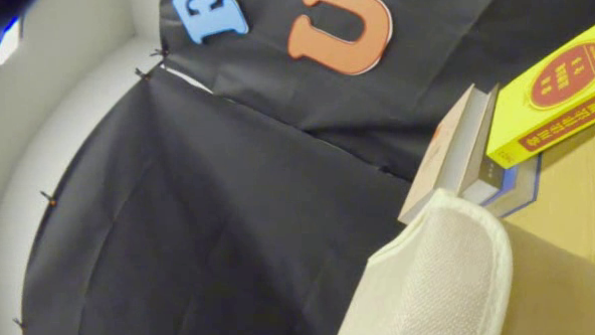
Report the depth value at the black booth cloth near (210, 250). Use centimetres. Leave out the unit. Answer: 102
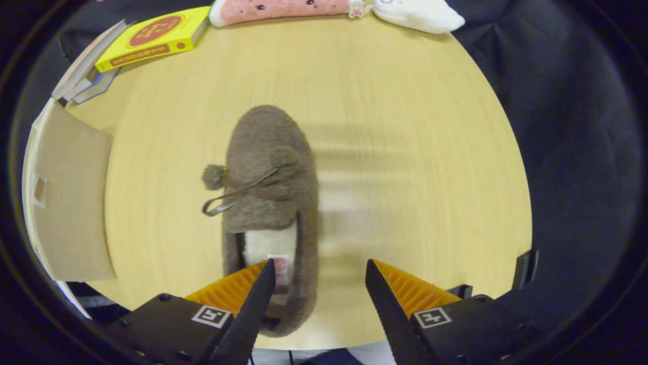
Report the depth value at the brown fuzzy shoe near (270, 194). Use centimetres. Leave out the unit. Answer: 15
